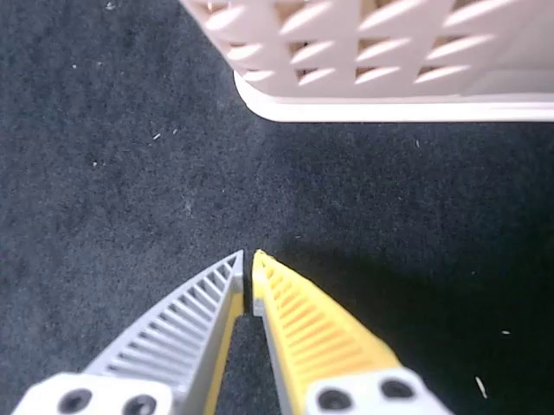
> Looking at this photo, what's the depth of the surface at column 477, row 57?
90 mm.
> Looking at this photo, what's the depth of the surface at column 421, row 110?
128 mm.
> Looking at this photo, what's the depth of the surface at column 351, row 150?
134 mm.
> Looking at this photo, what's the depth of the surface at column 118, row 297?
146 mm.
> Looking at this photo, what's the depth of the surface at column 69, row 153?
154 mm.
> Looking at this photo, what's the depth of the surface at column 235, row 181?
141 mm.
